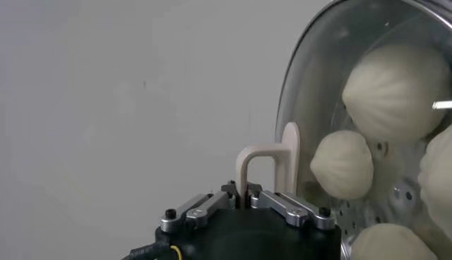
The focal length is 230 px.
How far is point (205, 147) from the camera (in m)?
0.493
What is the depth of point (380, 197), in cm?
22.9
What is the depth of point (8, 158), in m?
0.476
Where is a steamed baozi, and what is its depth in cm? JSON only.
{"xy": [341, 162], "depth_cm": 24.1}
